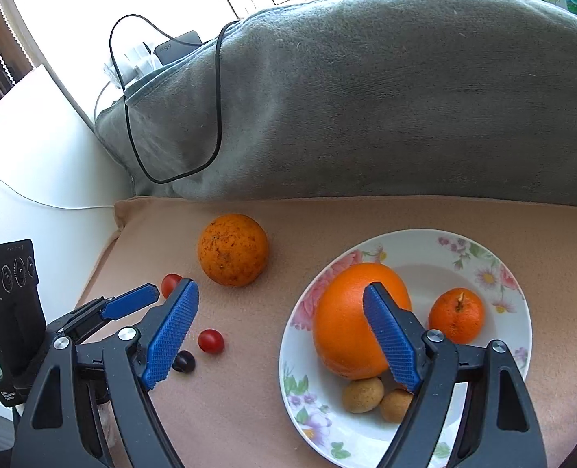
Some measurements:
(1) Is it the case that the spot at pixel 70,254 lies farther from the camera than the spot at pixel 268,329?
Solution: yep
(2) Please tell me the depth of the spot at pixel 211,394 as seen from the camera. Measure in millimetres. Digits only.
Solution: 188
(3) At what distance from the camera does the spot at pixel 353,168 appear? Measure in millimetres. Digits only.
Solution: 199
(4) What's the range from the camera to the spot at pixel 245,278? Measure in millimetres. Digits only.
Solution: 225
